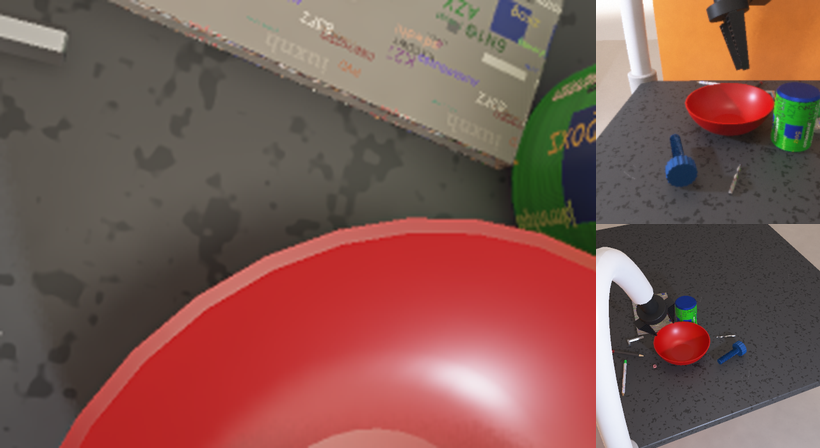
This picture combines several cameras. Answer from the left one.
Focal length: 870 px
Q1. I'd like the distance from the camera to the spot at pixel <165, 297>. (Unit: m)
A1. Approximately 0.229 metres.

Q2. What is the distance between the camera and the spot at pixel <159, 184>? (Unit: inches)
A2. Depth: 9.1 inches.

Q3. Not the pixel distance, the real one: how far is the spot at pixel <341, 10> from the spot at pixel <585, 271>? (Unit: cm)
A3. Approximately 9.4 centimetres.

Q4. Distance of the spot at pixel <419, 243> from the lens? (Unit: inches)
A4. I'd estimate 7.5 inches.

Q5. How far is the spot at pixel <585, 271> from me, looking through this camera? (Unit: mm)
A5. That's 194 millimetres.

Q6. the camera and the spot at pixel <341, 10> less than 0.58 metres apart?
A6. Yes

